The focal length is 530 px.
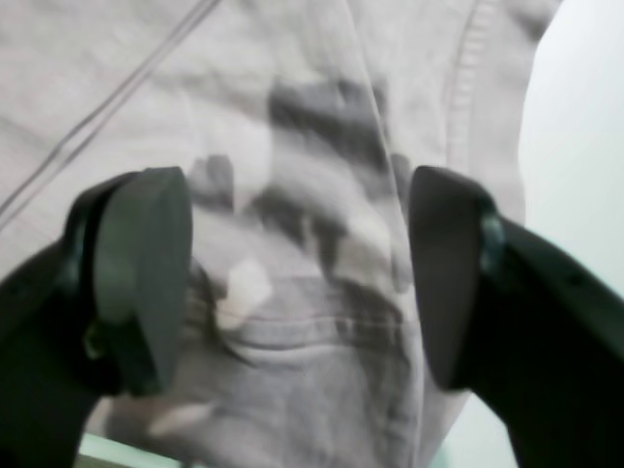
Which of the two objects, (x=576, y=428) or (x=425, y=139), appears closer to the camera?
(x=576, y=428)

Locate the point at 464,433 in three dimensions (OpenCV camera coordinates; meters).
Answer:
(0.056, 0.074, 0.198)

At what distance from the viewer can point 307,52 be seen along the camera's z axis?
6.56 inches

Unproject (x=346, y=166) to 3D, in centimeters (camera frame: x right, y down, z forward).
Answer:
(1.1, -2.3, 17.8)

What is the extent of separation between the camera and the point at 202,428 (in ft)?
0.584

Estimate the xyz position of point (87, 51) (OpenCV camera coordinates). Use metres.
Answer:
(-0.068, -0.056, 0.157)

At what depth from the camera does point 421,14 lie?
179 mm

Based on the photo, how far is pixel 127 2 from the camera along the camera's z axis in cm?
15.8

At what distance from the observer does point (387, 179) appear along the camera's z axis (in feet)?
0.591

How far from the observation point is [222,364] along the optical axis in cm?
17.8

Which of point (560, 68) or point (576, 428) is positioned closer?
point (576, 428)

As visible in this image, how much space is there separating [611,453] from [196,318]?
5.26 inches

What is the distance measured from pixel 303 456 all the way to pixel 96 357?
0.390ft

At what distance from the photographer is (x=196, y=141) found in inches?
6.64

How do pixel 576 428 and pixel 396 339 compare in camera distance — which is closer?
pixel 576 428

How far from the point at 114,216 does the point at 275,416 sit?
121 millimetres

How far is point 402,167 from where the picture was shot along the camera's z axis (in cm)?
17.9

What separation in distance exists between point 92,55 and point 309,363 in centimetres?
12.3

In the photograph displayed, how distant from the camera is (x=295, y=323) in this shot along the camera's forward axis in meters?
0.181

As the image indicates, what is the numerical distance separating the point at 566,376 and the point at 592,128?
0.164 m

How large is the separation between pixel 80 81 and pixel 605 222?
0.197 meters
